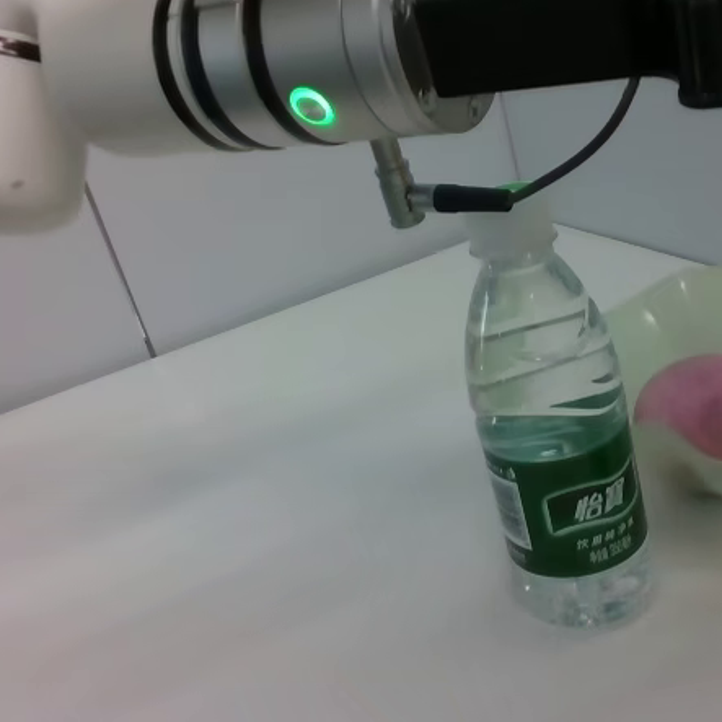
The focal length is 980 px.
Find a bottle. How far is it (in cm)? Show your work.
Pixel: (546, 391)
Endpoints: (479, 432), (625, 398)
Span in pixels = √((625 − 479)² + (432 − 398)²) = 150 px
True span ≈ 5.7 cm
Distance = focal length × true span ÷ span in pixels = 980 × 5.7 ÷ 150 = 37.2 cm
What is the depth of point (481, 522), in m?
0.487
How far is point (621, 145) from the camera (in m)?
0.776
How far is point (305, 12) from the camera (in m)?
0.289
